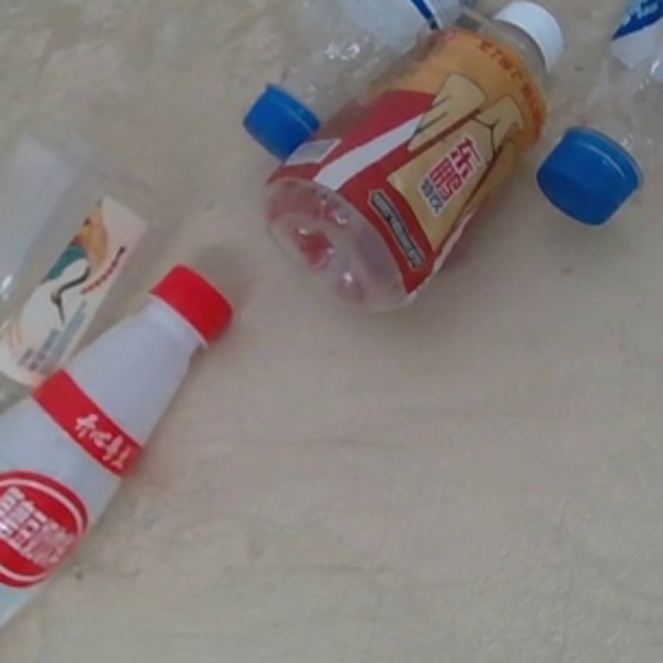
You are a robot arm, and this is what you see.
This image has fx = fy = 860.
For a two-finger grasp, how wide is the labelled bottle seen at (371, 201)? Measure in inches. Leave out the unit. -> 2.1
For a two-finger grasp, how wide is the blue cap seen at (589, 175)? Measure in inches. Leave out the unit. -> 1.1
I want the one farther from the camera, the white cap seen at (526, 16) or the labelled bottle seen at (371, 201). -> white cap
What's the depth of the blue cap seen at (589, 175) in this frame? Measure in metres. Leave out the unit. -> 0.284
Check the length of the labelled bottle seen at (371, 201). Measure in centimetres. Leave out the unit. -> 13.3
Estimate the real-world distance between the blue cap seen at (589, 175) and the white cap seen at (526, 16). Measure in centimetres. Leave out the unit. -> 7.8
